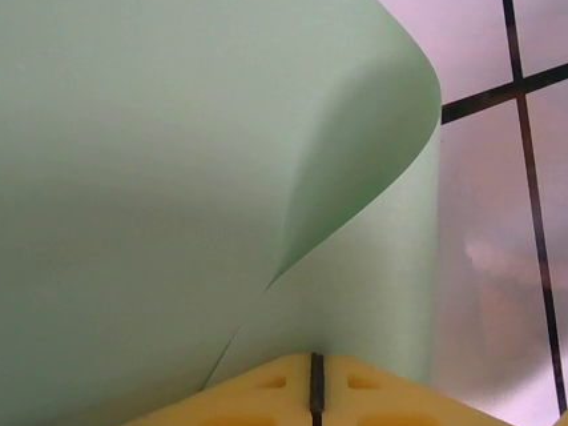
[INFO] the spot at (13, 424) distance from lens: 73 mm
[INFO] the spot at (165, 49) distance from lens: 78 mm
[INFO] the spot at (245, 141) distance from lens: 86 mm
